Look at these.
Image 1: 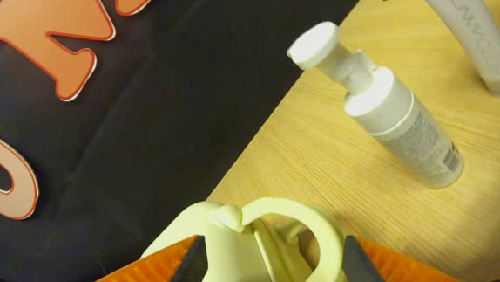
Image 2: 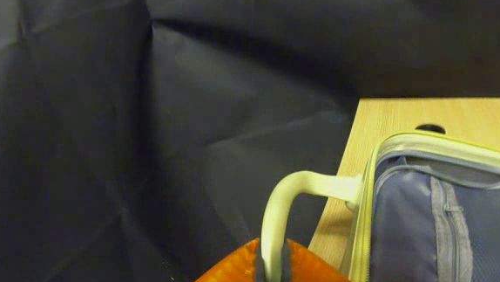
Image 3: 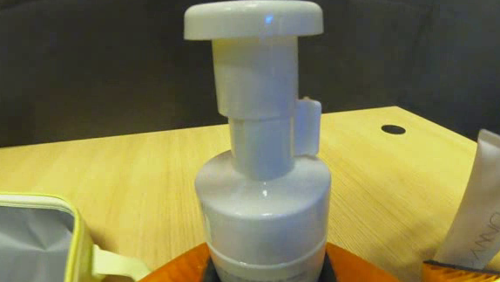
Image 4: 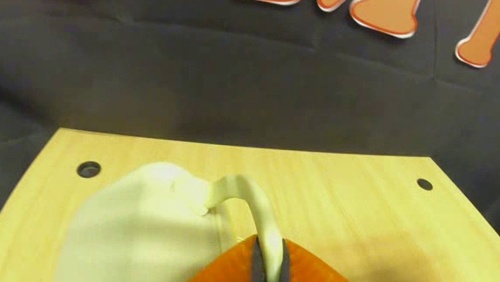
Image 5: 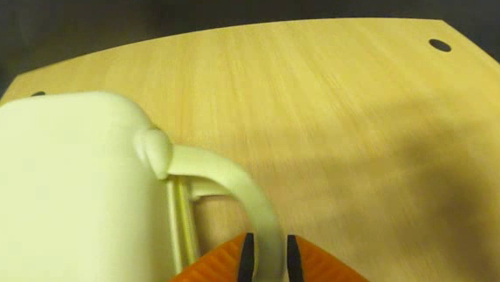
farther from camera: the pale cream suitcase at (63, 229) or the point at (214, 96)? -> point at (214, 96)
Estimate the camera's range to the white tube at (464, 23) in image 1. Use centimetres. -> 14.9
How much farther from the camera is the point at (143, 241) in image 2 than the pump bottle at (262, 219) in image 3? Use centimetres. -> 44.6
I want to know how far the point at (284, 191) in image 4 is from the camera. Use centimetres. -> 58.8
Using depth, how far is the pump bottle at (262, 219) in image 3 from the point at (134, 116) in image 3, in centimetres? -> 48.8
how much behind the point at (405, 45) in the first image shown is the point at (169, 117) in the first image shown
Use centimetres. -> 24.6
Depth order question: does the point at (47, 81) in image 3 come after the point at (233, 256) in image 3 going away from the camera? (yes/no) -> yes
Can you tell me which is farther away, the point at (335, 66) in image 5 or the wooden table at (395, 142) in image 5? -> point at (335, 66) in image 5
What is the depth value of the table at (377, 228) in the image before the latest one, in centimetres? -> 52.3
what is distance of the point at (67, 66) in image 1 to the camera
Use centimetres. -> 49.3
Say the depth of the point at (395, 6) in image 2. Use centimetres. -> 39.9
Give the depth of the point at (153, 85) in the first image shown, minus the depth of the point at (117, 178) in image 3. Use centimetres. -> 19.2
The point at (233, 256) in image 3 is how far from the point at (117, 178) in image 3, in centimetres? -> 35.2
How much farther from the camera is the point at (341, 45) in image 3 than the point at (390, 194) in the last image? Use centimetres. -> 27.4
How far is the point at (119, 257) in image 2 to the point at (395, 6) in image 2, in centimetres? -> 77.2
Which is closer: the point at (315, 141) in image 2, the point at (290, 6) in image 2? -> point at (290, 6) in image 2
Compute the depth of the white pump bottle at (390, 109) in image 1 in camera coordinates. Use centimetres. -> 14.9
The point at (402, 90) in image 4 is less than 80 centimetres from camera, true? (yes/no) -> yes
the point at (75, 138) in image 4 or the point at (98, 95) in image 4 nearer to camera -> point at (98, 95) in image 4
